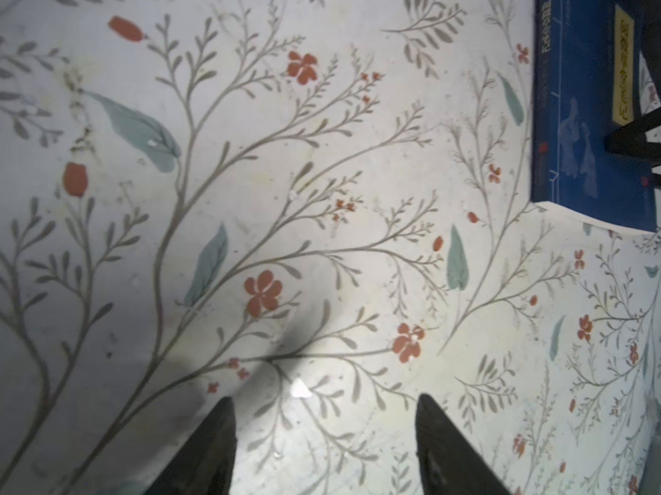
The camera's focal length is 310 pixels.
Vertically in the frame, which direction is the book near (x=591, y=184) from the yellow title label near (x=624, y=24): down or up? Down.
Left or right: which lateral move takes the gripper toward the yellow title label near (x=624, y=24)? Right.
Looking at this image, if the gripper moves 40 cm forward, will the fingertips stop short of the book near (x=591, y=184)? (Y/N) N.
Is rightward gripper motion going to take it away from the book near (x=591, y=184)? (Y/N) N.
